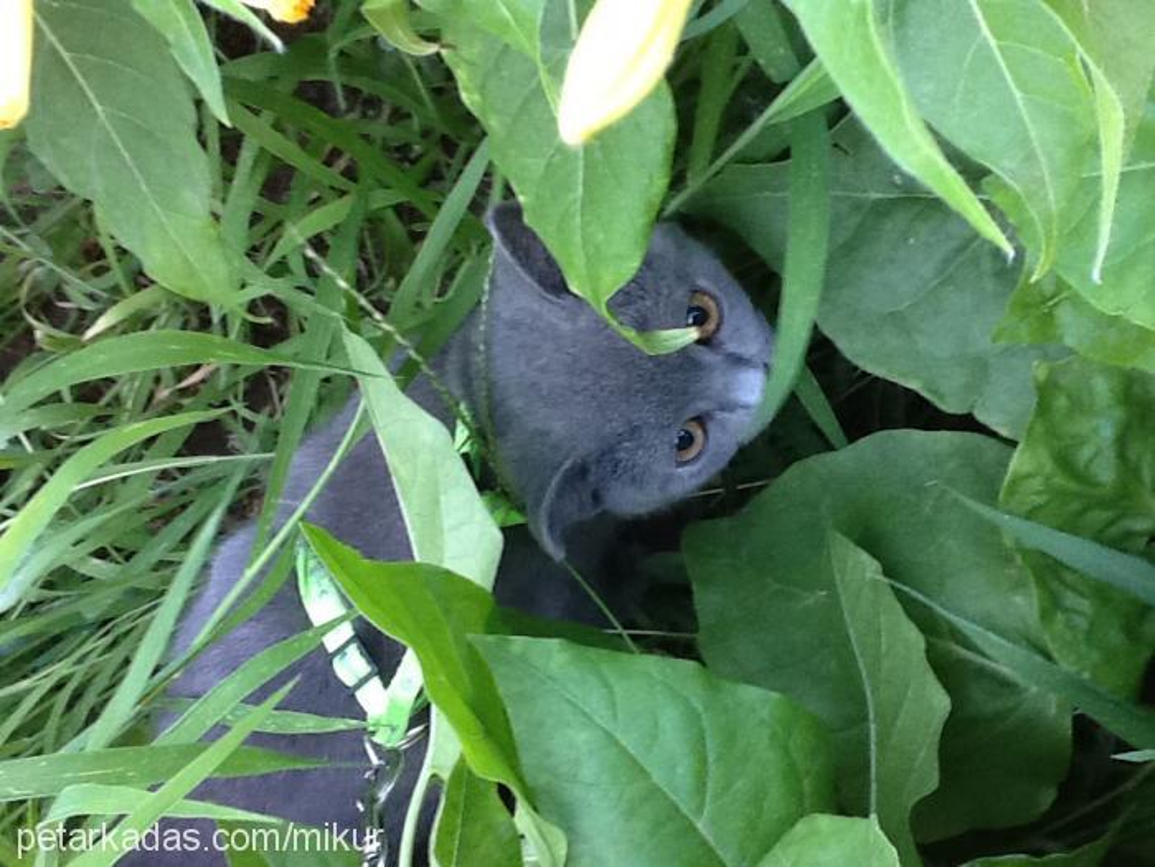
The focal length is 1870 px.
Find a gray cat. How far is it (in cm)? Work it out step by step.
Position in the image: (543, 453)
Opposite edges: (127, 859), (716, 265)
Apparent size = √((716 − 127)² + (859 − 265)²) = 837 px
Actual size ≈ 30.2 cm
Distance from the camera = focal length × actual size ÷ apparent size = 1870 × 30.2 ÷ 837 = 67.5 cm
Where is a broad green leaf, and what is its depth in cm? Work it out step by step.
Position in the image: (921, 554)
Opposite edges: (779, 478), (1043, 808)
Apparent size = √((1043 − 779)² + (808 − 478)²) = 423 px
Actual size ≈ 14.0 cm
Distance from the camera = focal length × actual size ÷ apparent size = 1870 × 14.0 ÷ 423 = 61.9 cm
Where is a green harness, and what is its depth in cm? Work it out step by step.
Position in the image: (367, 694)
Opposite edges: (301, 539), (383, 862)
Apparent size = √((383 − 301)² + (862 − 539)²) = 333 px
Actual size ≈ 11.1 cm
Distance from the camera = focal length × actual size ÷ apparent size = 1870 × 11.1 ÷ 333 = 62.3 cm
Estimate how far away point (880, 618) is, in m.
0.58
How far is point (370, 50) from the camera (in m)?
0.72
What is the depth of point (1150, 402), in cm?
57.3
